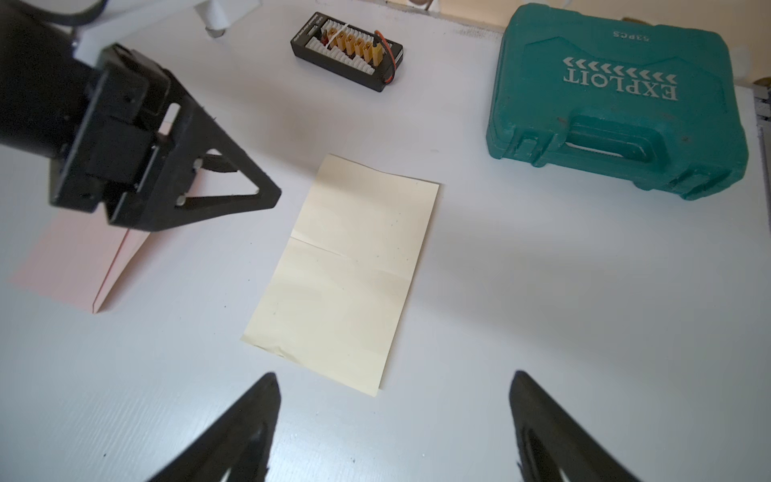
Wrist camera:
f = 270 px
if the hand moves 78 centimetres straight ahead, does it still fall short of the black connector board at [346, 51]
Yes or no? No
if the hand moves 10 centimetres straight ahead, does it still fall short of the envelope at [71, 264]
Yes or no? Yes
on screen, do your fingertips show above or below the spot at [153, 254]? Below
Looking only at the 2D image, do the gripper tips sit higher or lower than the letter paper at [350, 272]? Lower
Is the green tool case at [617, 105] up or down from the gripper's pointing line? Up
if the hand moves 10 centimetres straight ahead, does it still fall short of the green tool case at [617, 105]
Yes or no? Yes
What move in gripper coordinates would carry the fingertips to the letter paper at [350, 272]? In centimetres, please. 4.3 centimetres to the left, 7.0 centimetres down and 17.8 centimetres forward
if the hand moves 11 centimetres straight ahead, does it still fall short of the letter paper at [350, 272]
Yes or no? Yes
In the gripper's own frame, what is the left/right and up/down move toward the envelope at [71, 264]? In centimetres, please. 35.0 centimetres to the left and 6.8 centimetres down
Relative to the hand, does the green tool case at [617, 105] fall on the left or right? Right
